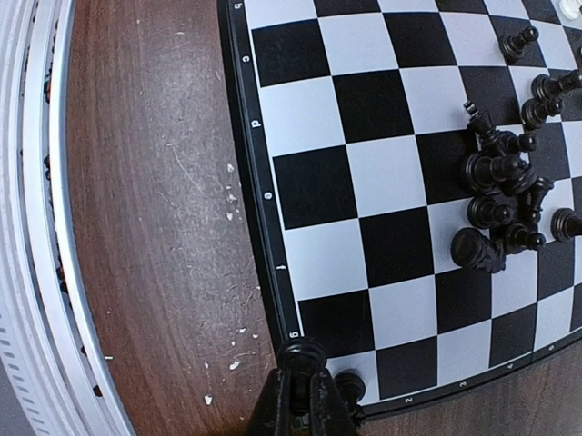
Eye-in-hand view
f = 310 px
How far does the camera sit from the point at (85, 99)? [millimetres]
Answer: About 147 mm from the camera.
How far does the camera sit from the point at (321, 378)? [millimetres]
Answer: About 82 mm from the camera.
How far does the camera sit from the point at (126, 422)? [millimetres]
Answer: About 159 mm from the camera.
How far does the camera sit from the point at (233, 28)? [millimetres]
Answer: About 125 mm from the camera.
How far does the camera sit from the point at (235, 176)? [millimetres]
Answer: About 146 mm from the camera.
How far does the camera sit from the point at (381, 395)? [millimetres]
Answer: About 134 mm from the camera.
